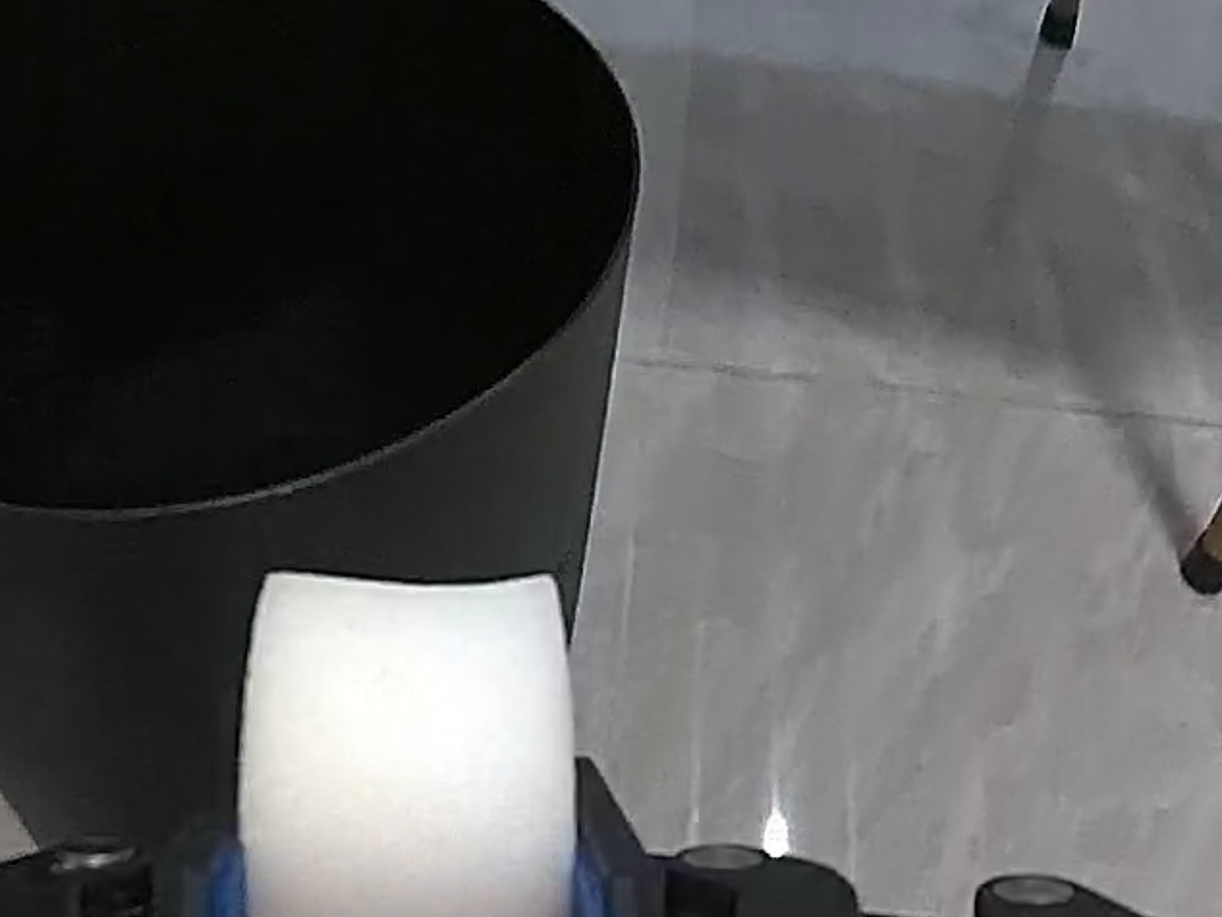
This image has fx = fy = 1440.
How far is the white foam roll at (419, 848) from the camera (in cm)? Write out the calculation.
Physical size ~ 2.6 cm
Opposite edges: (241, 846), (571, 851)
Size in pixels = sqrt((571 - 241)**2 + (851 - 846)**2) = 330 px
Depth = focal length * physical size / size in pixels = 1440 * 2.6 / 330 = 11.3 cm
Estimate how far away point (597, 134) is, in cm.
33.8
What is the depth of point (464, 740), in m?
0.116
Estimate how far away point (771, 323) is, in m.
0.659
